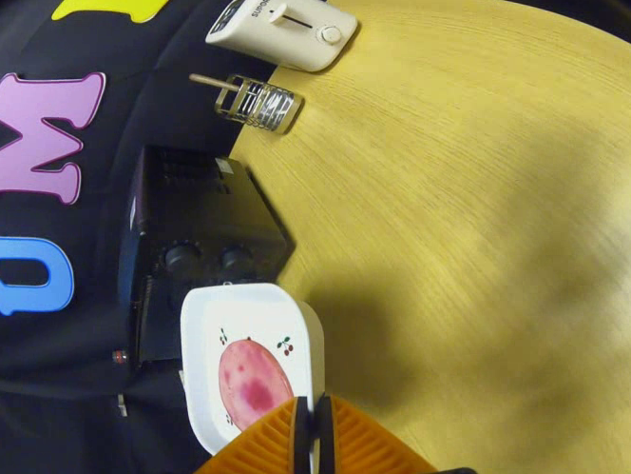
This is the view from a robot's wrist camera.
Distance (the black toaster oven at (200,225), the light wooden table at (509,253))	29 centimeters
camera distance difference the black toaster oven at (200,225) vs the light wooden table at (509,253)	12 centimeters
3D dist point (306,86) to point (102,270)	76 centimeters
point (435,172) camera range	24 centimeters
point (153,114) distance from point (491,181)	68 centimeters
